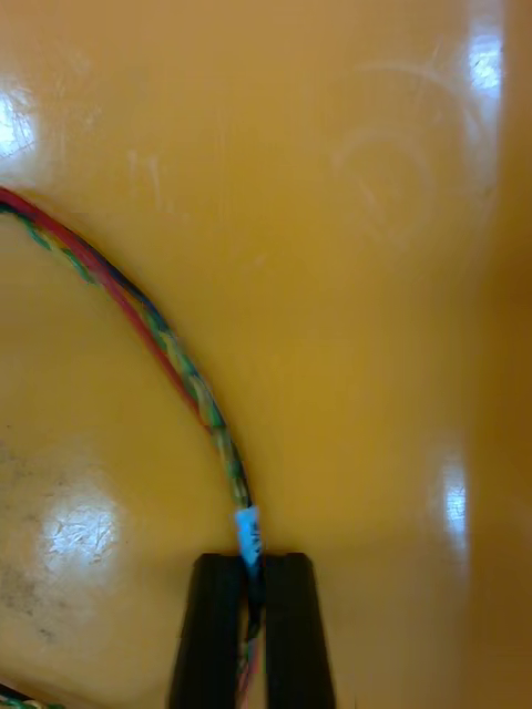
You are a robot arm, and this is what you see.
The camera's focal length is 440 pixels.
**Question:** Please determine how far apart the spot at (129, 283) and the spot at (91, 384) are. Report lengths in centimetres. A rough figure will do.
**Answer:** 2

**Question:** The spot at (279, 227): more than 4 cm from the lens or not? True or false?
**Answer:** true

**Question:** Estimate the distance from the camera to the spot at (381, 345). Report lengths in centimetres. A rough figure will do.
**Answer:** 8

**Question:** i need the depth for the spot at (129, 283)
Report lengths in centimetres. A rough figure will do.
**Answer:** 8

